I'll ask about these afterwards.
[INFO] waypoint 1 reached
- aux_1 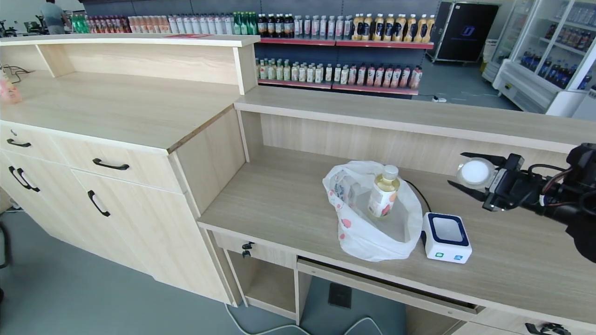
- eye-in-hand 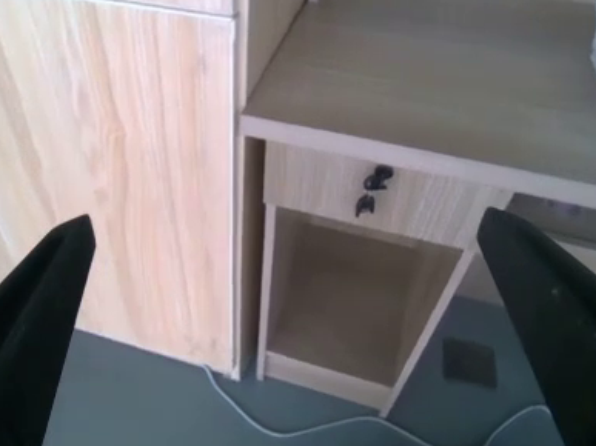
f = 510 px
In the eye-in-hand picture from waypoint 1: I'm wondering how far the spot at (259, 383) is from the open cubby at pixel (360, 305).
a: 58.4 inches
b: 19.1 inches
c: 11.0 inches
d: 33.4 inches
c
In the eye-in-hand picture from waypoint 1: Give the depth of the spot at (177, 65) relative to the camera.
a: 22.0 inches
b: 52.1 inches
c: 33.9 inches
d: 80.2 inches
a
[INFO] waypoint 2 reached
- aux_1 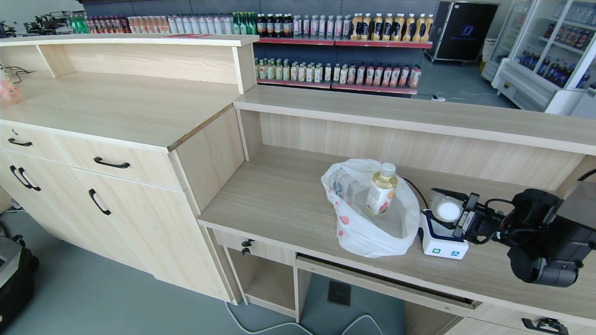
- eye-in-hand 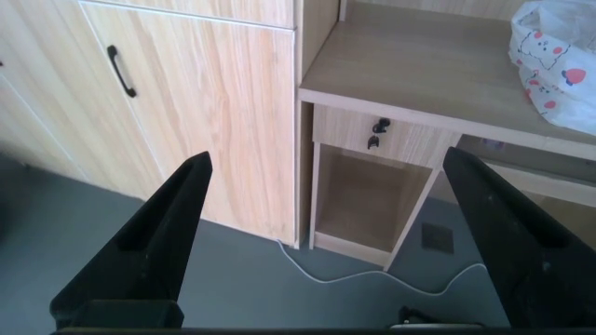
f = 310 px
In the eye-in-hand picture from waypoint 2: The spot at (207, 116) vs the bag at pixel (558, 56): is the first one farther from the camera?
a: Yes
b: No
a
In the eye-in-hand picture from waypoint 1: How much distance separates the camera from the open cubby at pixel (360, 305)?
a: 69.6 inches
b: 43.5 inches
b
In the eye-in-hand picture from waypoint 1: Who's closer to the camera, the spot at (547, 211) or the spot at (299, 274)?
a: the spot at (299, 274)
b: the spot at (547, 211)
b
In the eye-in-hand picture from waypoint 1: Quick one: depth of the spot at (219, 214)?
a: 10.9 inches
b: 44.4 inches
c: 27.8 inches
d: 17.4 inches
c
